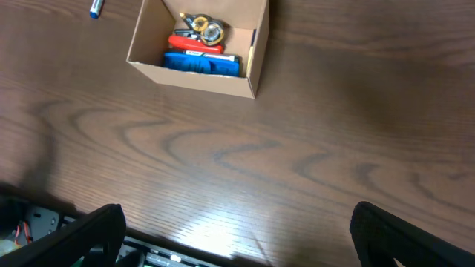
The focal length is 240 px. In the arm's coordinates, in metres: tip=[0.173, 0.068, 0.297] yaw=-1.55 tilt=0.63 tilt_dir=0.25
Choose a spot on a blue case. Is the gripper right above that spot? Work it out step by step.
Blue case: at (182, 62)
Going straight down, the gripper lands at: (266, 187)
Error right in the picture ≈ -0.144 m
Error up in the picture ≈ 0.215 m
Picture right, in the arm's axes = (cos(yaw), sin(yaw)) = (cos(-1.55), sin(-1.55)) = (0.021, -1.000)
Picture up, in the arm's axes = (-sin(yaw), cos(yaw)) = (1.000, 0.021)
Move = error right × picture right + error up × picture up = -0.144 × (0.021, -1.000) + 0.215 × (1.000, 0.021) = (0.212, 0.149) m
New position = tip + move = (0.173, 0.068) + (0.212, 0.149) = (0.385, 0.217) m
Distance to move = √(0.212² + 0.149²) = 0.259 m
Lined up (within 0.02 m)? 0.259 ≥ 0.02, so no
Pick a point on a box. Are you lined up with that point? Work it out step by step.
Box: at (243, 14)
Going straight down, the gripper lands at: (266, 187)
Error right in the picture ≈ -0.033 m
Error up in the picture ≈ 0.288 m
Picture right, in the arm's axes = (cos(yaw), sin(yaw)) = (cos(-1.55), sin(-1.55)) = (0.021, -1.000)
Picture up, in the arm's axes = (-sin(yaw), cos(yaw)) = (1.000, 0.021)
Move = error right × picture right + error up × picture up = -0.033 × (0.021, -1.000) + 0.288 × (1.000, 0.021) = (0.287, 0.039) m
New position = tip + move = (0.173, 0.068) + (0.287, 0.039) = (0.460, 0.107) m
Distance to move = √(0.287² + 0.039²) = 0.290 m
Lined up (within 0.02 m)? 0.290 ≥ 0.02, so no
